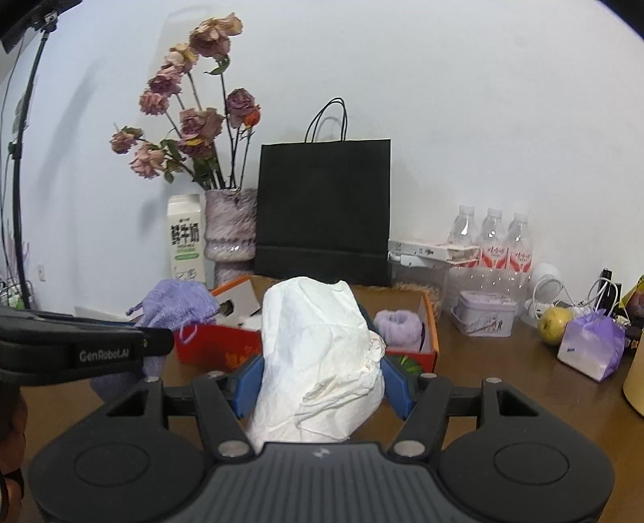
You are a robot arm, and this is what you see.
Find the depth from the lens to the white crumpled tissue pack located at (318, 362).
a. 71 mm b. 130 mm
b
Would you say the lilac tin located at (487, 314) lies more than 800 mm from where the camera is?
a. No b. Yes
a
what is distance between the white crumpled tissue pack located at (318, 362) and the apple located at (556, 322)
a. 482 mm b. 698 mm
a
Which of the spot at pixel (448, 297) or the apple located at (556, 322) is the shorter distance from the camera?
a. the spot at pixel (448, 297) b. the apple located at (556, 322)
b
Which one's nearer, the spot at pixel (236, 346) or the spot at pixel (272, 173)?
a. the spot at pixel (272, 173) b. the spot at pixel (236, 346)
b
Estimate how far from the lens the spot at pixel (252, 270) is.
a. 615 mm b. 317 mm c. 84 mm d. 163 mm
a
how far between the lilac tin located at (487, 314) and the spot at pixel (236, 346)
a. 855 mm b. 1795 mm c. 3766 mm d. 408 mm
d
